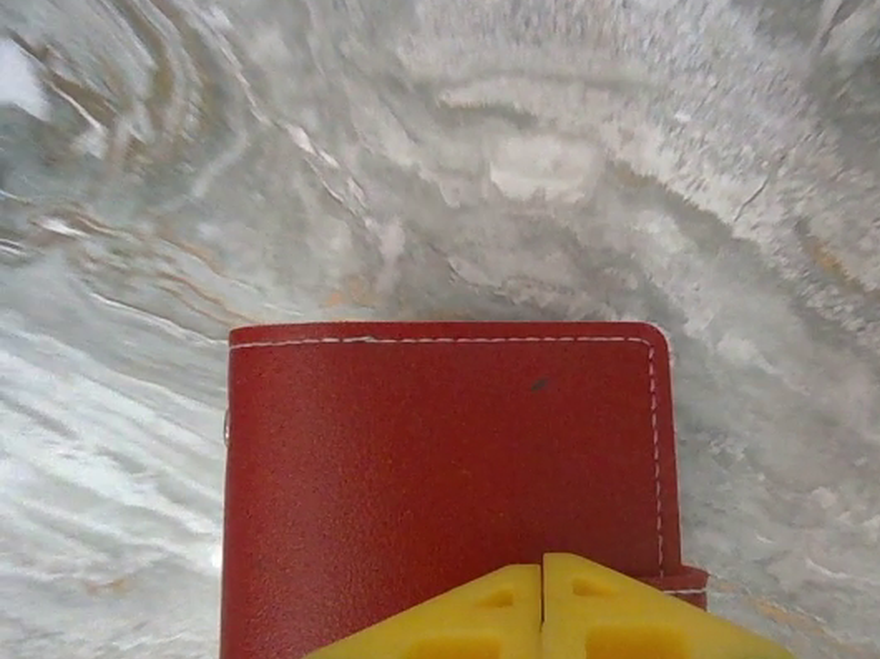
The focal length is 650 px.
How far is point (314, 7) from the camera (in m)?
0.144
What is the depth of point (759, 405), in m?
0.138
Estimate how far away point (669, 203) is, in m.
0.138
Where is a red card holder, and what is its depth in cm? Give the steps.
Pixel: (410, 458)
Edge pixels: (224, 532), (678, 532)
Size in the image = 678 − 224 = 454 px
True size ≈ 7.5 cm
Depth = focal length × true size ÷ size in the image = 650 × 7.5 ÷ 454 = 10.7 cm
